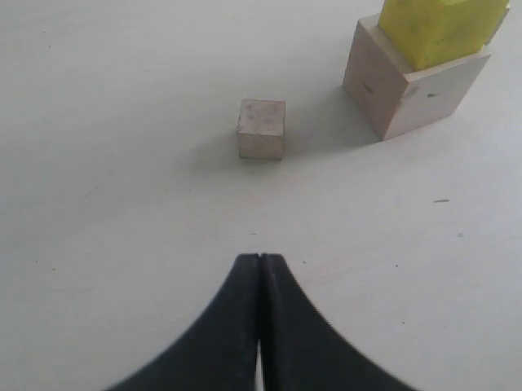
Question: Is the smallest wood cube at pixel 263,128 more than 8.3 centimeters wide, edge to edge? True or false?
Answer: False.

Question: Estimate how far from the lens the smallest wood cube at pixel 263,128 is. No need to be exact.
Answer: 34 centimeters.

